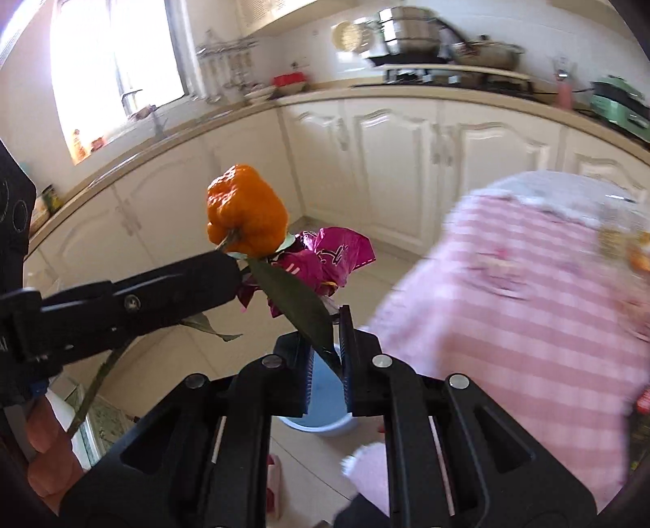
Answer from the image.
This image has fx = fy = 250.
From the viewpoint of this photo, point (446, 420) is 0.057 metres away.
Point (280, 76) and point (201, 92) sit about 0.550 metres from each other.
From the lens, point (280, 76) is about 1.397 metres away.
